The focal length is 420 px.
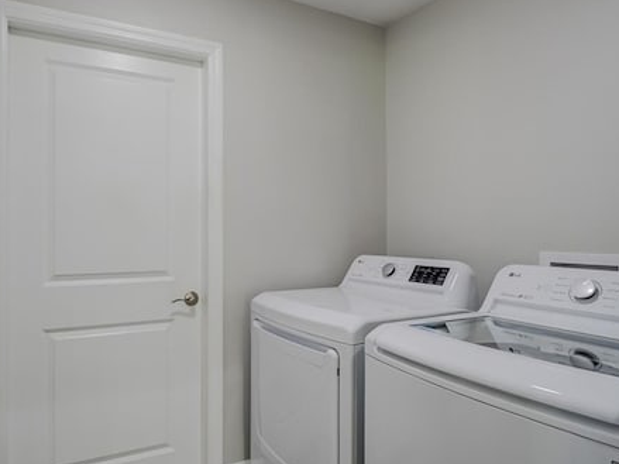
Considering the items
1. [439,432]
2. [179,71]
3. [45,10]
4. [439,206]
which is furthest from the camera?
[439,206]

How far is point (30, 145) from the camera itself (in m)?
1.55

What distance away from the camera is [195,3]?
1854mm

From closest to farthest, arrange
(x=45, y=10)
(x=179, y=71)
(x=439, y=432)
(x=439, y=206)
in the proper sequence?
(x=439, y=432) < (x=45, y=10) < (x=179, y=71) < (x=439, y=206)

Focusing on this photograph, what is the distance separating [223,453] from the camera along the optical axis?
1.96 metres

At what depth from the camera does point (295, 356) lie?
157 centimetres

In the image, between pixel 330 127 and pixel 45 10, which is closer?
pixel 45 10

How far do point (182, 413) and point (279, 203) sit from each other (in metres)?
1.11

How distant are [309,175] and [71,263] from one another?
123 centimetres

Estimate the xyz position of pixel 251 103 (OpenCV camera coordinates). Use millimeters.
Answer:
(-291, -633, 2020)

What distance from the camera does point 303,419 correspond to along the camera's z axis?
1531 mm

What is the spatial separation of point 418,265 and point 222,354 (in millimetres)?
980

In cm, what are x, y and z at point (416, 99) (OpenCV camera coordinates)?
(57, -72, 235)

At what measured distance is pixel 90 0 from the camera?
1600 mm

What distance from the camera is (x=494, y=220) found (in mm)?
2004

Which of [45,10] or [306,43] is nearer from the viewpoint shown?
[45,10]

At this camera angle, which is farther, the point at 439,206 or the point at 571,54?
the point at 439,206

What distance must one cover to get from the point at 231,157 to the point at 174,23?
25.8 inches

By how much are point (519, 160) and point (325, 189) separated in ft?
2.92

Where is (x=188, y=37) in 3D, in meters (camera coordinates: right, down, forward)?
(-0.56, -0.89, 1.83)

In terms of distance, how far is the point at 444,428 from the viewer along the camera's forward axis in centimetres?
106

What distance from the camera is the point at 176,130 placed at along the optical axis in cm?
190

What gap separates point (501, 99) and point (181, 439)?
2119 millimetres
